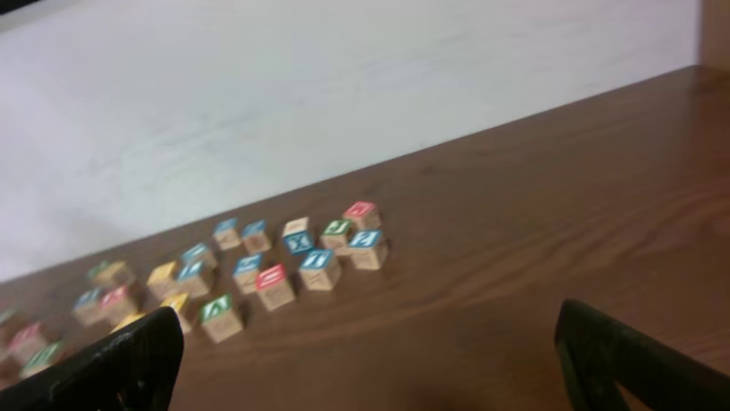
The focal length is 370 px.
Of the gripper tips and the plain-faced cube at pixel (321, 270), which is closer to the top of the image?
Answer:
The plain-faced cube at pixel (321, 270)
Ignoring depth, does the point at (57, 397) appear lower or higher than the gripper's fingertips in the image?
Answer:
Lower
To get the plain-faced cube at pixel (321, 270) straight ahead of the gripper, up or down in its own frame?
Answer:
Down
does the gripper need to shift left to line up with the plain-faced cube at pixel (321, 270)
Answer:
Yep
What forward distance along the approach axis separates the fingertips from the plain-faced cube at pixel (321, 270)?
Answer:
238 mm
